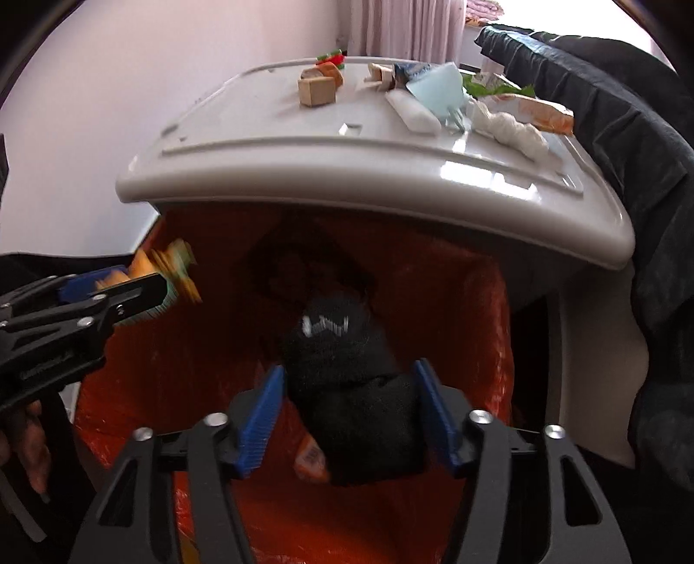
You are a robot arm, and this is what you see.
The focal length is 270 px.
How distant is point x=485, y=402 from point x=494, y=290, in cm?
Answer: 8.6 cm
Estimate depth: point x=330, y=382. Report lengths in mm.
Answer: 101 mm
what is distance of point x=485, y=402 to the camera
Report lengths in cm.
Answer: 15.5 cm
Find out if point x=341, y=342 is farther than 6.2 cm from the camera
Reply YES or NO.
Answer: YES
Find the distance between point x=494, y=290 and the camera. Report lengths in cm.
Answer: 18.7 cm
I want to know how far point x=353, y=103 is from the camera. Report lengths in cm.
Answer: 25.4 cm
